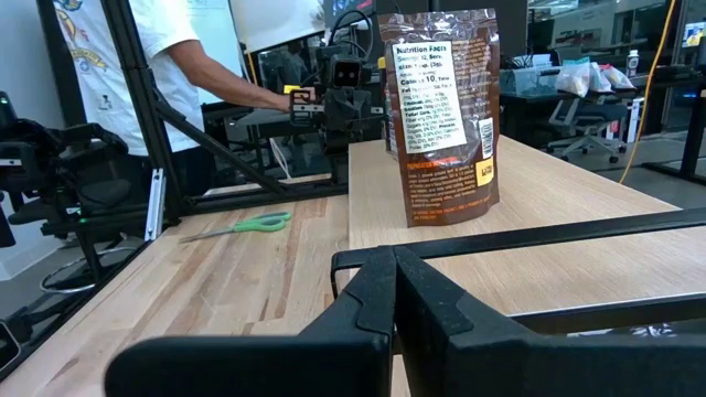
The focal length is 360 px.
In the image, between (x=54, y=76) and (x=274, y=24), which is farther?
(x=274, y=24)

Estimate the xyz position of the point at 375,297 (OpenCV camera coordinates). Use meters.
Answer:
(0.003, 0.019, 0.071)

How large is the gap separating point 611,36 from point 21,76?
481.3cm

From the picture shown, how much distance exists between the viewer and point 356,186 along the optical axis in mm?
332

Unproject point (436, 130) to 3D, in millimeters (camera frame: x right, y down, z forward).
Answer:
(48, -44, 222)

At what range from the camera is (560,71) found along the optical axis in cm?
213.3

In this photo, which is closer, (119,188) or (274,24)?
(119,188)

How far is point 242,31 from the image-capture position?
2971 mm

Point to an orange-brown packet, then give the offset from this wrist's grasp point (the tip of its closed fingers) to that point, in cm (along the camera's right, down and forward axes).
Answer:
[442,110], offset (4.1, -7.4, 11.2)

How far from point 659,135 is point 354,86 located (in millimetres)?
4311

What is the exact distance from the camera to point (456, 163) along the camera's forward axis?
23.0 centimetres

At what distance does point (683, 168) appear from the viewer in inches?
106.70

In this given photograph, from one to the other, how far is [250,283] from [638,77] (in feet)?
9.367

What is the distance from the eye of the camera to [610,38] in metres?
3.407

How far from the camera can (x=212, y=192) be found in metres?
0.882

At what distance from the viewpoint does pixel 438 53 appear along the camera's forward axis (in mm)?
214

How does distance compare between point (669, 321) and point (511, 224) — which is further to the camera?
point (511, 224)

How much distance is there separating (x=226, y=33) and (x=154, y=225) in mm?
2570
